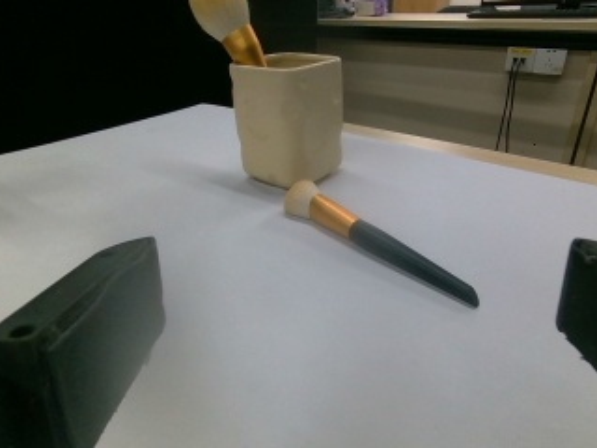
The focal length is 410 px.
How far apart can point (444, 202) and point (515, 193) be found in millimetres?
68

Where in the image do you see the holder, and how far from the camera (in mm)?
(288, 116), 335 mm

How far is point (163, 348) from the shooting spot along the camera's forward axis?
217 mm

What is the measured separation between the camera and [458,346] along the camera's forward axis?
20.2cm

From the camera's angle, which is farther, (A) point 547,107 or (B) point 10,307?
(A) point 547,107

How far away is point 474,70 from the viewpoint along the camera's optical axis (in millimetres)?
1362

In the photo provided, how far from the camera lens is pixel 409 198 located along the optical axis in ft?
1.148

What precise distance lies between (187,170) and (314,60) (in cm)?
17.3

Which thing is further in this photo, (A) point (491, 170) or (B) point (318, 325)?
(A) point (491, 170)

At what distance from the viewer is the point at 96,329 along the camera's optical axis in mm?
66

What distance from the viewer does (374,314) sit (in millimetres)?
227

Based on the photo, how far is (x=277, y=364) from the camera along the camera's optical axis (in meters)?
0.201

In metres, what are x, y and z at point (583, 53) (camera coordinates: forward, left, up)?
(1.150, -0.848, 0.510)

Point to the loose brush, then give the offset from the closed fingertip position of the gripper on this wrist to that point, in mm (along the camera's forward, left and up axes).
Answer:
[375,245], offset (160, -37, -8)

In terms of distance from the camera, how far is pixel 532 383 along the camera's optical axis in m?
0.180

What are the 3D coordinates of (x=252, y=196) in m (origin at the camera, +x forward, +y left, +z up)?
(0.371, 0.041, 0.025)

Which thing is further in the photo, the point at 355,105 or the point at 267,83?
the point at 355,105

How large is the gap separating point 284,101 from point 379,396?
23.6cm

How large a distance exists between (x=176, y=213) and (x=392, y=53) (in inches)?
55.98
